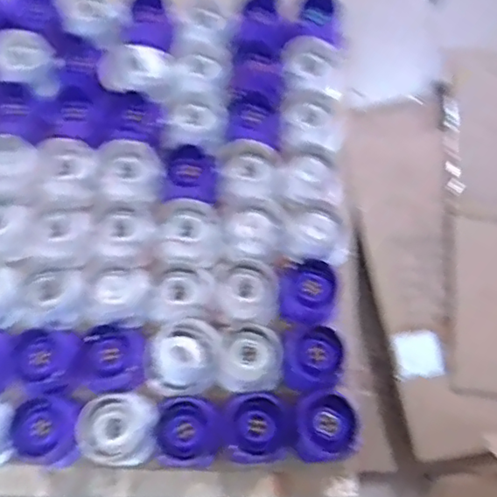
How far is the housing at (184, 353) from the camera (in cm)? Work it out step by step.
Opposite edges: (184, 318), (184, 395)
Real size ≈ 16.0 cm
Size in the image = 395 − 318 = 77 px
Focal length ≈ 580 px
Distance from the camera = focal length × real size / size in the image = 580 × 16.0 / 77 = 120.5 cm
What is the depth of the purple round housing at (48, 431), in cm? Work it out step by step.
Opposite edges: (45, 395), (46, 465)
Real size ≈ 13.7 cm
Size in the image = √((46 − 45)² + (465 − 395)²) = 70 px
Distance from the camera = focal length × real size / size in the image = 580 × 13.7 / 70 = 113.5 cm
